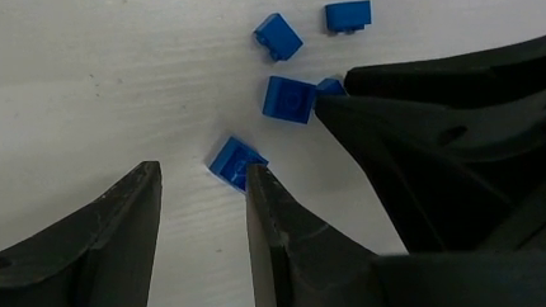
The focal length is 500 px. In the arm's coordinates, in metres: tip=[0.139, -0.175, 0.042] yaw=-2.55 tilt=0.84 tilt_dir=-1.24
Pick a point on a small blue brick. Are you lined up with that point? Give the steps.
Small blue brick: at (230, 166)
Spot straight below the gripper: (184, 151)
Error right in the image ~ 0.016 m
Error up in the image ~ -0.006 m
Image right, in the arm's axes = (cos(yaw), sin(yaw)) = (cos(-2.55), sin(-2.55)) = (-0.830, -0.558)
Image up, in the arm's axes = (-sin(yaw), cos(yaw)) = (0.558, -0.830)
Move = error right * image right + error up * image up = 0.016 * (-0.830, -0.558) + (-0.006) * (0.558, -0.830) = (-0.017, -0.004) m
Target = tip + move = (0.139, -0.175) + (-0.017, -0.004) = (0.122, -0.179) m
Length of the move = sqrt((-0.017)**2 + (-0.004)**2) = 0.017 m
Lined up (within 0.02 m)? 0.017 < 0.02, so yes
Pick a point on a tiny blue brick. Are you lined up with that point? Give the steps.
Tiny blue brick: at (274, 34)
Spot straight below the gripper: (184, 151)
Error right in the image ~ 0.033 m
Error up in the image ~ 0.044 m
Image right, in the arm's axes = (cos(yaw), sin(yaw)) = (cos(-2.55), sin(-2.55)) = (-0.830, -0.558)
Image up, in the arm's axes = (-sin(yaw), cos(yaw)) = (0.558, -0.830)
Move = error right * image right + error up * image up = 0.033 * (-0.830, -0.558) + 0.044 * (0.558, -0.830) = (-0.003, -0.055) m
Target = tip + move = (0.139, -0.175) + (-0.003, -0.055) = (0.136, -0.230) m
Length of the move = sqrt((-0.003)**2 + (-0.055)**2) = 0.055 m
Lined up (within 0.02 m)? 0.055 >= 0.02, so no
